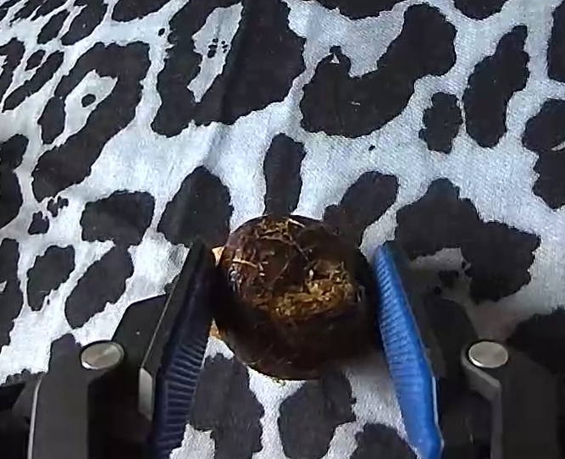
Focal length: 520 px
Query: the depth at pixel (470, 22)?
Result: 14.9 cm
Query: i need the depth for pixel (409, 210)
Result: 14.1 cm
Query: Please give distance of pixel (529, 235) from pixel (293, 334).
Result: 6.4 cm
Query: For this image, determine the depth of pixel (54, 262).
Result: 18.8 cm
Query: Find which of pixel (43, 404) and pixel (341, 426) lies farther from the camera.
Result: pixel (341, 426)
